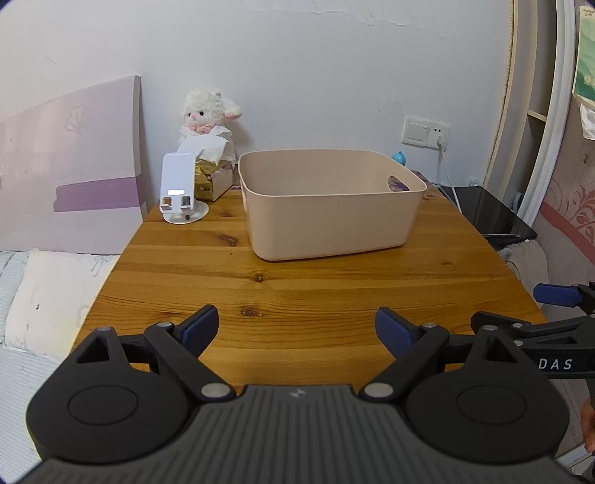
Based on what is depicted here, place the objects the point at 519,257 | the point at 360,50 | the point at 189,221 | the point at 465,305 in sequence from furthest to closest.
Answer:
the point at 360,50 → the point at 519,257 → the point at 189,221 → the point at 465,305

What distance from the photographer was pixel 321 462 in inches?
1.52

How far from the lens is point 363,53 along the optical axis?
0.610 m

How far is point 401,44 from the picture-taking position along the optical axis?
0.591 metres

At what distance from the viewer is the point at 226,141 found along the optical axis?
550 millimetres

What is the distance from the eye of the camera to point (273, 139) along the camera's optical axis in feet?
2.449

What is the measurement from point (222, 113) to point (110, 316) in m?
0.523

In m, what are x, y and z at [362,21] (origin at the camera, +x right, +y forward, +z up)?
(0.172, 0.554, 0.593)

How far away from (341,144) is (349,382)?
0.670 metres

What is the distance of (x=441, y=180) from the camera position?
0.853 m

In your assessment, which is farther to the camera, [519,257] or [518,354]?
[519,257]

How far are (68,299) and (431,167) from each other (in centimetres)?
121.5

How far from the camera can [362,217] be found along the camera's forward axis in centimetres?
38.5

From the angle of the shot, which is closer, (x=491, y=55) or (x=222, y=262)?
(x=222, y=262)

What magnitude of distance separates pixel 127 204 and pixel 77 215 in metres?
0.218

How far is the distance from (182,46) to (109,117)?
27.7cm

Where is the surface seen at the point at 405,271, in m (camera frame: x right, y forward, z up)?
(0.170, 0.416, -0.045)

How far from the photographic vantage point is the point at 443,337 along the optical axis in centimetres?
8.6

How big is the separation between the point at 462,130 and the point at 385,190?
19.69 inches

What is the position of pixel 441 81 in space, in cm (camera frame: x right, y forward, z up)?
(43.4, 65.3, 49.0)

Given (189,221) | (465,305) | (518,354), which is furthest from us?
(189,221)

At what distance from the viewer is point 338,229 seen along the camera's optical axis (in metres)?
0.388

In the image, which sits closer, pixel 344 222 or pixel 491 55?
pixel 344 222
